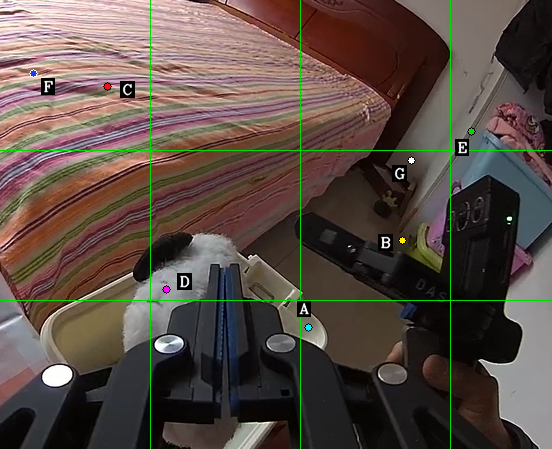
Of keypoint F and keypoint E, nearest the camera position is keypoint F.
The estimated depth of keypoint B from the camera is 150.1 centimeters.
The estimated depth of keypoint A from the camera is 34.8 centimeters.
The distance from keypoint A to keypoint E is 126.1 centimeters.
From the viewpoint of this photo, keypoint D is 13.0 centimeters away.
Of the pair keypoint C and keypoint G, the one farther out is keypoint G.
